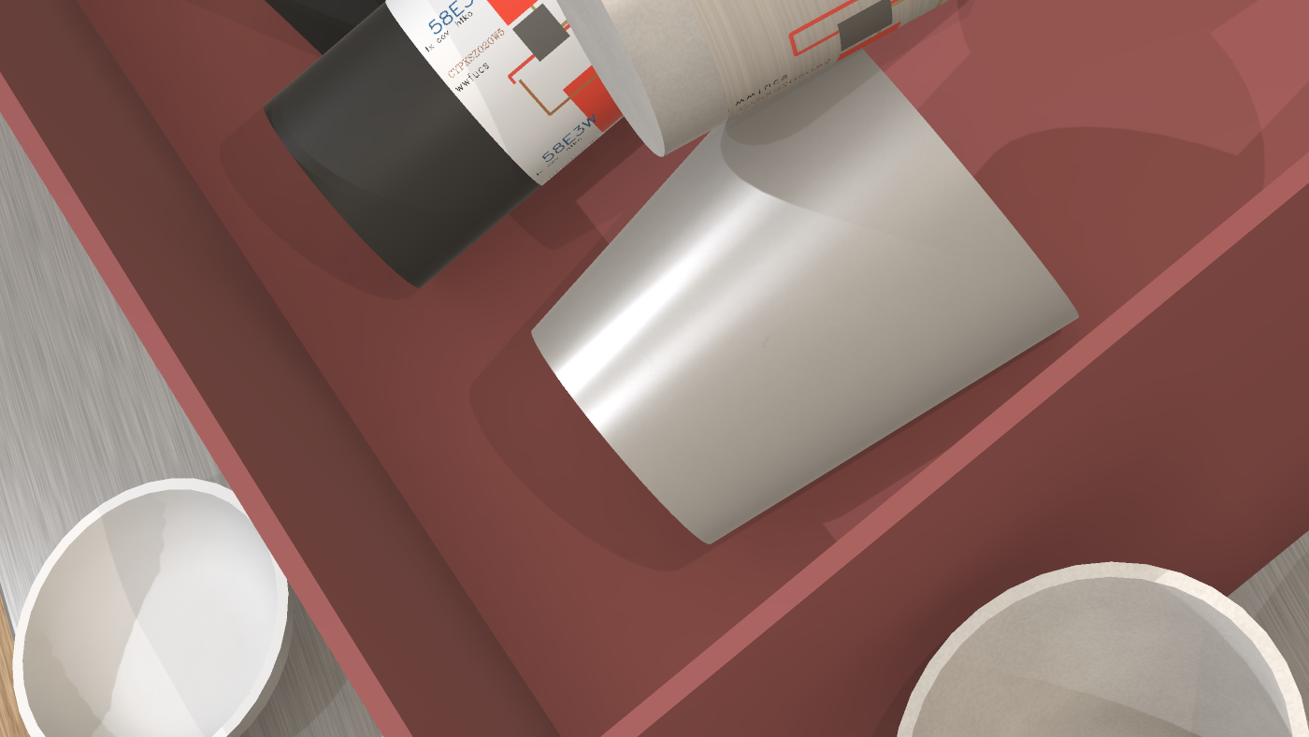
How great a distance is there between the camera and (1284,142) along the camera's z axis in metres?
0.68

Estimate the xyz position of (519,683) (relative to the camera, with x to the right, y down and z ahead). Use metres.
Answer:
(-0.032, 0.074, 0.703)

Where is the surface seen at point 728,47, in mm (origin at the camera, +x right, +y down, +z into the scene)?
(15, -63, 593)

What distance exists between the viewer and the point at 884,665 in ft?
1.93

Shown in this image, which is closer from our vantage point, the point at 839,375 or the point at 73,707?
the point at 839,375

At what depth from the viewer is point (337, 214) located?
0.79 meters

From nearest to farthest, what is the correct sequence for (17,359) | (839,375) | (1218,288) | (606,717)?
(1218,288) < (839,375) < (606,717) < (17,359)

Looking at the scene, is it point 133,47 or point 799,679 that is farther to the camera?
point 133,47

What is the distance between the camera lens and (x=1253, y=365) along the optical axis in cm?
58.3

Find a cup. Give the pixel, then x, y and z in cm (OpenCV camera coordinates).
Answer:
(795, 299), at (3.0, -1.4, 63.1)

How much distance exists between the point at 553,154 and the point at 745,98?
135mm

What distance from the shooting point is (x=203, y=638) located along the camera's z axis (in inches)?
29.63

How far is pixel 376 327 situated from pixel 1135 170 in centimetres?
20.1

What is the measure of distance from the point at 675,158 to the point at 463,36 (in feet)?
0.22

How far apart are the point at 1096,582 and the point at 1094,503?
0.94 inches

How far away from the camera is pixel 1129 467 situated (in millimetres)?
586

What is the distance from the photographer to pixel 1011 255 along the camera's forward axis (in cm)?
62.8

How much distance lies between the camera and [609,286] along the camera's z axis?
2.132 ft
